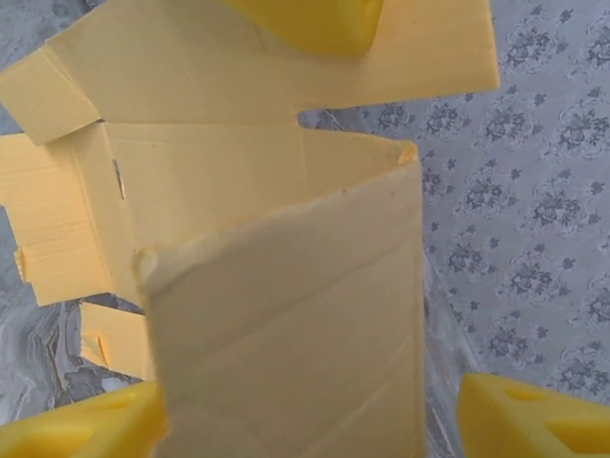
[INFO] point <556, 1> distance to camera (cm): 48
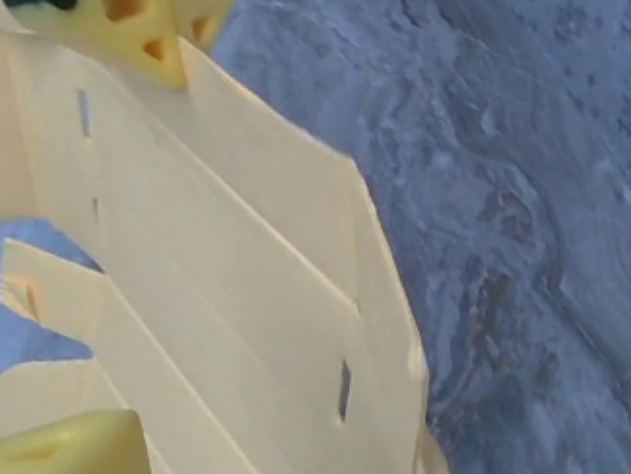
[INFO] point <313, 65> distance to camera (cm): 63
